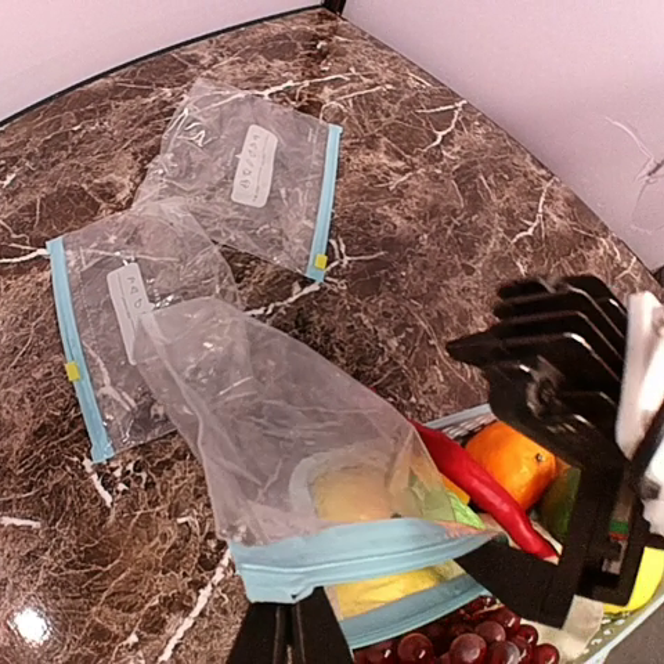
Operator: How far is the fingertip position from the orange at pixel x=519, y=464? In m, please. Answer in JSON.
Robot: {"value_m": 0.267}
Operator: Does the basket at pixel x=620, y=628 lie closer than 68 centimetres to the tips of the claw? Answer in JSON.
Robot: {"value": true}
